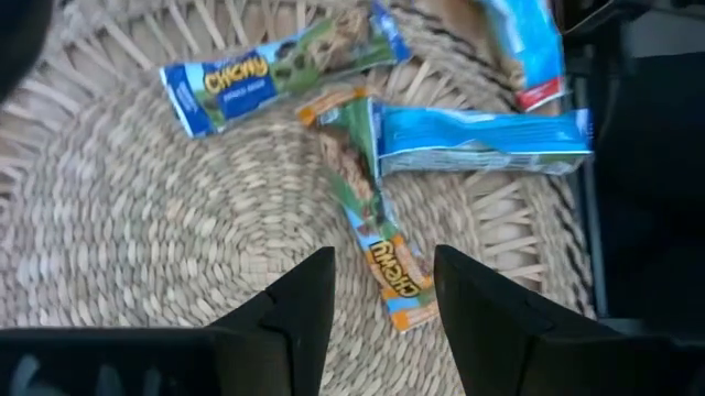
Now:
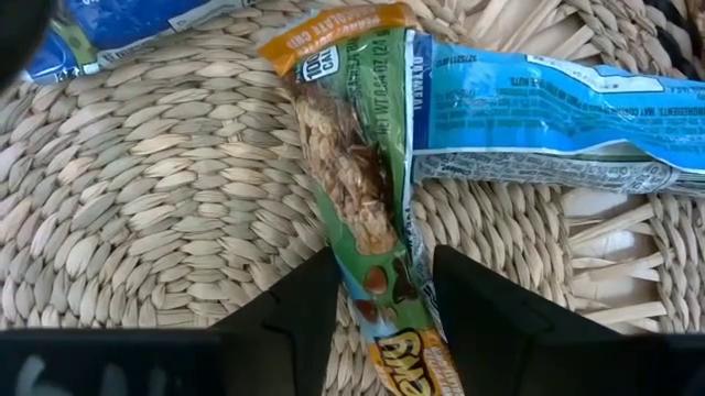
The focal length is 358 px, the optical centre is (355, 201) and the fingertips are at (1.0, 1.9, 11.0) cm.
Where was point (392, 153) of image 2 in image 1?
[369, 154]
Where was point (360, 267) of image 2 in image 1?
[358, 207]
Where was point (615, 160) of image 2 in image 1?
[477, 151]
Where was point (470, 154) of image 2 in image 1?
[407, 153]
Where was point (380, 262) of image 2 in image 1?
[368, 203]
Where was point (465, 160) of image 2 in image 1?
[405, 157]
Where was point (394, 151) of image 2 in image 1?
[370, 153]
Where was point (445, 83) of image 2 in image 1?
[391, 123]
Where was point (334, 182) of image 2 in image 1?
[340, 167]
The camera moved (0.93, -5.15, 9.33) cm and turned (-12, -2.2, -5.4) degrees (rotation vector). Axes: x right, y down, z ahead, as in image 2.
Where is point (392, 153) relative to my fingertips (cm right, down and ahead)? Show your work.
Match in image 1: (369, 154)
Lens distortion: small
Without the rotation = (369, 154) rotated by (12, 2.2, 5.4) degrees = (392, 77)
Parallax in y = 77 - 153 = -76 px
Pixels from centre = 77 - 201 = -124 px
Depth = (focal length * move down - pixels from centre * move ahead) / parallax = (358 * (-5.15) - (-124) * 9.33) / (-76) = (-1843.7 - (-1156.92)) / (-76) = -686.78 / (-76) = 9.0 cm
Right of the camera = (x - centre x) * depth / focal length = (392 - 355) * 9.0 / 358 = 0.9 cm
Down from the camera = (y - centre y) * depth / focal length = (153 - 201) * 9.0 / 358 = -1.2 cm
Offset = (right, down, depth) - fingertips = (0.9, -1.2, 9.0) - (1.0, 1.9, 11.0) = (-0.1, -3.1, -2.0) cm
Between the fingers? no
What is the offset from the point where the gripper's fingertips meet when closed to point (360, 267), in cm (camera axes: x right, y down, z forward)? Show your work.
Match in image 1: (358, 207)
Lens distortion: small
Without the rotation = (358, 207) rotated by (12, 2.2, 5.4) degrees = (375, 132)
Parallax in y = 132 - 267 = -135 px
Pixels from centre = 132 - 201 = -69 px
Depth = (focal length * move down - pixels from centre * move ahead) / parallax = (358 * (-5.15) - (-69) * 9.33) / (-135) = (-1843.7 - (-643.77)) / (-135) = -1199.93 / (-135) = 8.9 cm
Right of the camera = (x - centre x) * depth / focal length = (360 - 355) * 8.9 / 358 = 0.1 cm
Down from the camera = (y - centre y) * depth / focal length = (267 - 201) * 8.9 / 358 = 1.6 cm
Offset = (right, down, depth) - fingertips = (0.1, 1.6, 8.9) - (1.0, 1.9, 11.0) = (-0.9, -0.3, -2.1) cm
Between the fingers? yes
